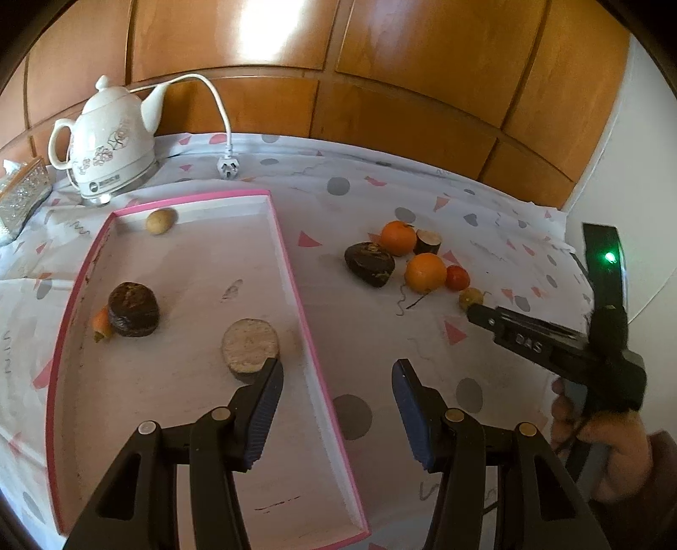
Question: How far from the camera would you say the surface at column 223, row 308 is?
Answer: 18.4 cm.

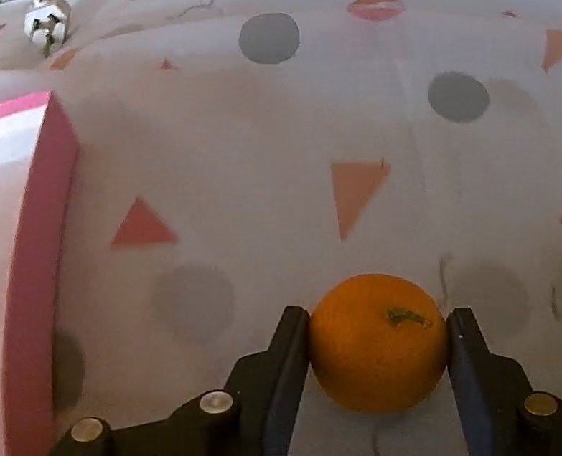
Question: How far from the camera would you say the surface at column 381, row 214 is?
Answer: 16.1 cm.

